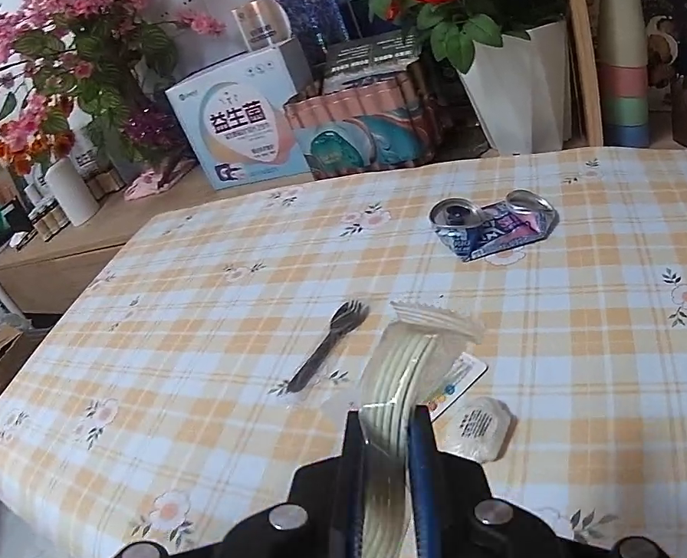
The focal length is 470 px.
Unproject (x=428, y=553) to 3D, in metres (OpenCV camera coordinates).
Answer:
(0.013, 0.046, 0.069)

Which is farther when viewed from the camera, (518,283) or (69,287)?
(69,287)

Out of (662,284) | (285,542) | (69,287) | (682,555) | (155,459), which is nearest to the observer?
(285,542)

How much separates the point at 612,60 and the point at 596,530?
541 millimetres

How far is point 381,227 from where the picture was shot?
0.539 metres

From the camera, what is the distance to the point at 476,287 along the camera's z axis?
1.331 ft

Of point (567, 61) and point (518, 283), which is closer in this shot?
point (518, 283)

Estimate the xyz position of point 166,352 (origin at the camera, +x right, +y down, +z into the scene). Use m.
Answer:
(-0.194, 0.078, 0.488)

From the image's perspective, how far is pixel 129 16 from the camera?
0.906 m

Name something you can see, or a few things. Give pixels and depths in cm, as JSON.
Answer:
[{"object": "wrapped black plastic fork", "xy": [318, 359], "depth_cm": 39.8}, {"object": "small round white packet", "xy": [479, 425], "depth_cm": 27.9}, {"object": "crushed blue drink can", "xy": [492, 224], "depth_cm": 45.4}]

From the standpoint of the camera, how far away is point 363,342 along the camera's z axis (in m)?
0.398

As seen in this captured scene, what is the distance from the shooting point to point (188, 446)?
1.211ft

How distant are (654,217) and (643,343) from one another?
175mm

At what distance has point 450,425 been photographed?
30.2 cm

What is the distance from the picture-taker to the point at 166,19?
102.5 centimetres

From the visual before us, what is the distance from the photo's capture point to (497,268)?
16.32 inches

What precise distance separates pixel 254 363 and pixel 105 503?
0.632ft

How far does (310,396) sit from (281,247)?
254 millimetres
